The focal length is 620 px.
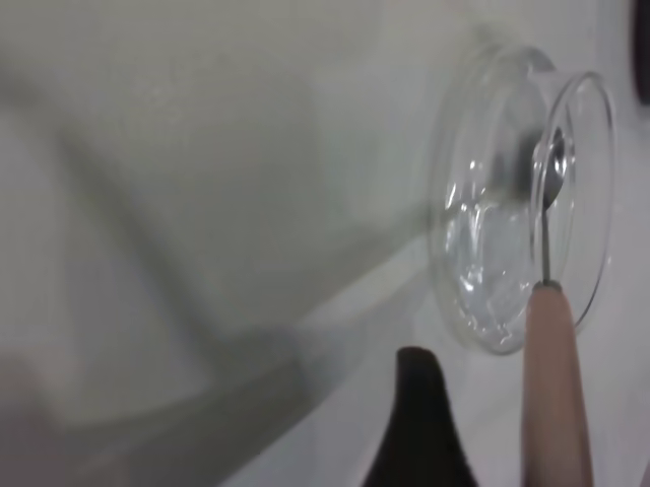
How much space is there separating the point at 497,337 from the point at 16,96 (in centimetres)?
16.6

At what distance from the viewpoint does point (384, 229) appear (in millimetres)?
145

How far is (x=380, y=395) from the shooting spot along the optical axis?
151 millimetres

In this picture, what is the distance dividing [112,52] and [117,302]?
3.5 centimetres

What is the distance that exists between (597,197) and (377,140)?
18.2 centimetres

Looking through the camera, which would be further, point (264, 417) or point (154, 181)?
point (264, 417)

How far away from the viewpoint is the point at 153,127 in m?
0.09

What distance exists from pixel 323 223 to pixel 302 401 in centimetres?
3.7

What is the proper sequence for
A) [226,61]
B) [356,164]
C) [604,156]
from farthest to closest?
[604,156]
[356,164]
[226,61]

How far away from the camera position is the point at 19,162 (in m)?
0.08

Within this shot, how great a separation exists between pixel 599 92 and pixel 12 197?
0.26 meters

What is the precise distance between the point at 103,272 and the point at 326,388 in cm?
6.1

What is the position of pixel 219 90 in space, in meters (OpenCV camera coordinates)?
(-0.018, -0.026, 0.102)

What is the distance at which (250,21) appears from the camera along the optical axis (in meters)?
0.11

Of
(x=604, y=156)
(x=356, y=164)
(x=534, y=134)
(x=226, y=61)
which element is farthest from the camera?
(x=604, y=156)

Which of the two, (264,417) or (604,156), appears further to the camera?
(604,156)

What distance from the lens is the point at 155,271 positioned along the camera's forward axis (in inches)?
3.76

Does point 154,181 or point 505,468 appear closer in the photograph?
point 154,181

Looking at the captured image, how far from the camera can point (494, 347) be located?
0.669 ft

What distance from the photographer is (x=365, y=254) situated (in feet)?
0.46

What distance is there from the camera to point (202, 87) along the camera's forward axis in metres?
0.10

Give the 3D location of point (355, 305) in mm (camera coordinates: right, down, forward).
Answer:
(5, 12, 139)

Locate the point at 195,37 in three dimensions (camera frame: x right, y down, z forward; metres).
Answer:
(-0.021, -0.033, 0.098)
